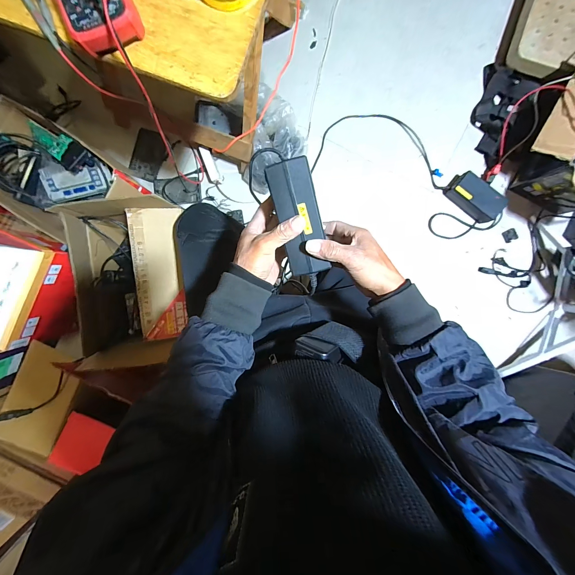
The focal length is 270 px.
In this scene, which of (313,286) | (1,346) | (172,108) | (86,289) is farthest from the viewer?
(172,108)

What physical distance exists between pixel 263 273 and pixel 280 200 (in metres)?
0.098

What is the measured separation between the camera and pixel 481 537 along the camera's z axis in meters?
0.161

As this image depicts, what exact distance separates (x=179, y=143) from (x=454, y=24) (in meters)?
0.961

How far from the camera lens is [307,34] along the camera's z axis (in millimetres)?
870

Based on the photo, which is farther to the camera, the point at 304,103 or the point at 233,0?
the point at 304,103

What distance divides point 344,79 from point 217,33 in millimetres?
674

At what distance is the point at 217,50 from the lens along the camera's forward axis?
14.37 inches

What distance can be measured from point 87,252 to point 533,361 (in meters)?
1.308

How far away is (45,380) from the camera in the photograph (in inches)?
27.90

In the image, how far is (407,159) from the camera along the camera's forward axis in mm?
892

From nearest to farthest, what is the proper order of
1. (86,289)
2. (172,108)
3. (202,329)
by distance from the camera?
(202,329) → (86,289) → (172,108)

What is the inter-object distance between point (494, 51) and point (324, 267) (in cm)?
104.9

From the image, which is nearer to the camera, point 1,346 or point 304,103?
point 1,346

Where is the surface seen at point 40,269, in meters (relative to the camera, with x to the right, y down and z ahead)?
(-0.620, -0.045, 0.675)

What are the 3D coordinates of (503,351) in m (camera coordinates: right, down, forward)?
(0.744, 0.220, 0.925)

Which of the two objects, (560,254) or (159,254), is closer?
(159,254)

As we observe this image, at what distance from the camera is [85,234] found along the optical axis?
64.0cm

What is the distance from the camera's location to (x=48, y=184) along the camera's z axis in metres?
0.734

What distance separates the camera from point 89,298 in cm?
59.8

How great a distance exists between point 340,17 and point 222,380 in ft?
3.616

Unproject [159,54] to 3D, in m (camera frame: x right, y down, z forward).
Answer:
(-0.175, -0.318, 0.366)

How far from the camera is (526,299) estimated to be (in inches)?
35.69
